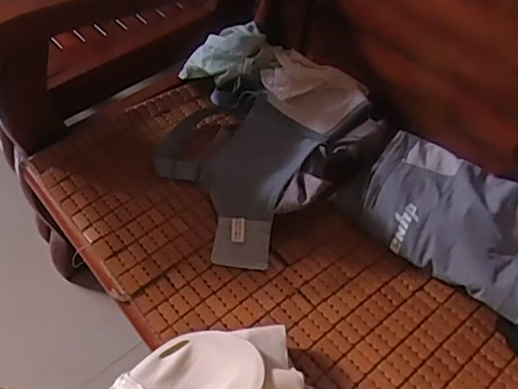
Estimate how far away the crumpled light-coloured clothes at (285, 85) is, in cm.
81.6
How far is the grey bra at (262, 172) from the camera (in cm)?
74.1
